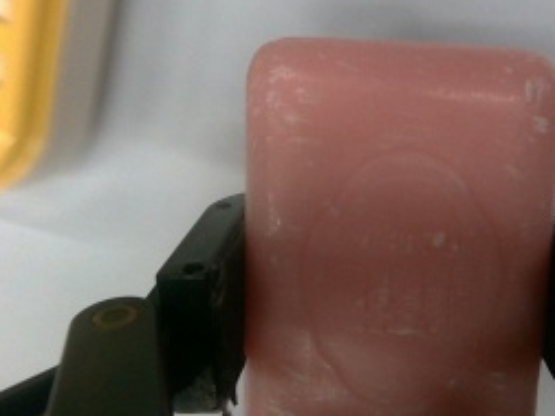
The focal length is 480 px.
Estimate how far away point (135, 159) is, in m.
0.142
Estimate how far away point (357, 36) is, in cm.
13.4
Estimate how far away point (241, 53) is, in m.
0.136
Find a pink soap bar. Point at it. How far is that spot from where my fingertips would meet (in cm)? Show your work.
Where the fingertips would meet: at (376, 234), depth ≈ 11.2 cm
Pink soap bar: at (406, 130), depth ≈ 6.5 cm
Forward = object depth - fingertip depth = 6.5 - 11.2 = -4.7 cm
Right of the fingertips ≈ 0.0 cm
Down from the fingertips ≈ -1.7 cm
Distance = √(forward² + right² + down²) = √((-4.7)² + 0.0² + (-1.7)²) = 5.0 cm
